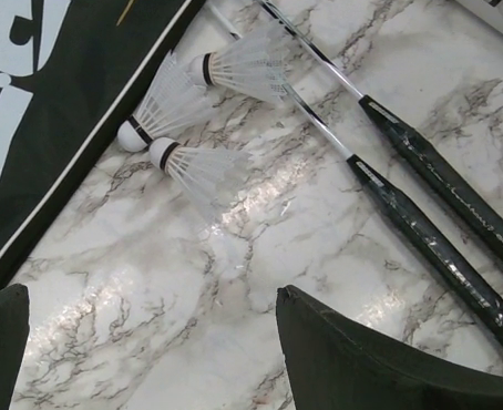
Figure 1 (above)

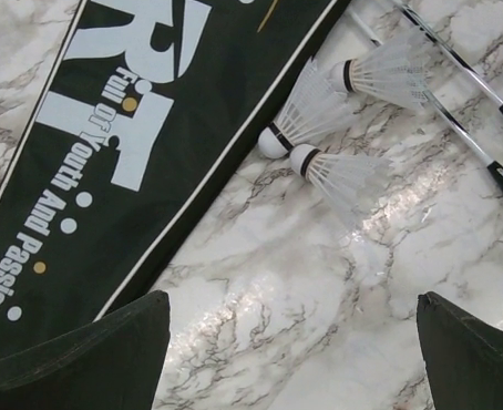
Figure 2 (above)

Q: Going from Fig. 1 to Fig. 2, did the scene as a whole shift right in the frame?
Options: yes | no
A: yes
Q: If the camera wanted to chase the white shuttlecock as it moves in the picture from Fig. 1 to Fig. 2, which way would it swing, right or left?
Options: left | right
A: right
